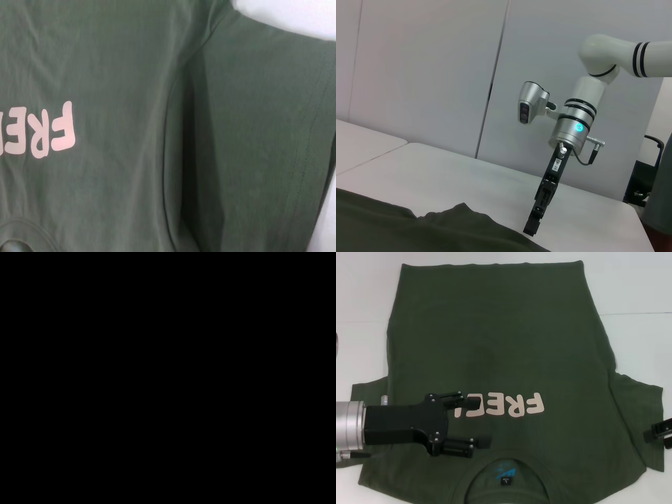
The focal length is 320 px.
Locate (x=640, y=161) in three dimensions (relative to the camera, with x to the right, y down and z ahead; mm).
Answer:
(1074, 258, 2475)

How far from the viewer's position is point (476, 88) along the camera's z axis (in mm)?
800

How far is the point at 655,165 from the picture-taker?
7.686 ft

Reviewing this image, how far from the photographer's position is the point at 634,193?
6.750 ft

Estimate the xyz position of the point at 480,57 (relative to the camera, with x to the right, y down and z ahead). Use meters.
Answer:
(-0.049, -0.173, 0.782)

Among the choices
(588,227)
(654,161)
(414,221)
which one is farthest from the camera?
(654,161)

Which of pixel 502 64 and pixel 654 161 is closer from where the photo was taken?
pixel 502 64

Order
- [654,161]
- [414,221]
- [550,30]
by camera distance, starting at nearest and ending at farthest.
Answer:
[414,221]
[550,30]
[654,161]

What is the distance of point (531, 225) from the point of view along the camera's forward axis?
1.615 ft

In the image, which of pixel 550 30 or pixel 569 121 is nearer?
pixel 569 121

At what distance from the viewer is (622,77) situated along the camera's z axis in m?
0.739

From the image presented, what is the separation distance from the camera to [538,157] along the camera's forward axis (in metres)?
0.809

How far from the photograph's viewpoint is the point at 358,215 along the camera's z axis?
0.474 m

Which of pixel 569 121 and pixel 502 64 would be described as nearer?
pixel 569 121

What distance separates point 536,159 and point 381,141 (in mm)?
395

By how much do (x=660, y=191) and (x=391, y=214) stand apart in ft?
2.349

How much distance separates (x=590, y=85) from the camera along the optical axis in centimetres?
55.3

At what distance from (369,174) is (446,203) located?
0.169m

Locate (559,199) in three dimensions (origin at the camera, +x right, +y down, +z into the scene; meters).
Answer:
(0.128, 0.156, 0.701)

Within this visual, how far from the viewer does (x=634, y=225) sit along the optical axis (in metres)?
0.653

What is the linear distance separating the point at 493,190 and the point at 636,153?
0.360 meters

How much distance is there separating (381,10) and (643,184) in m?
1.819

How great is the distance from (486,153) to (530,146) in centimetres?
11.8
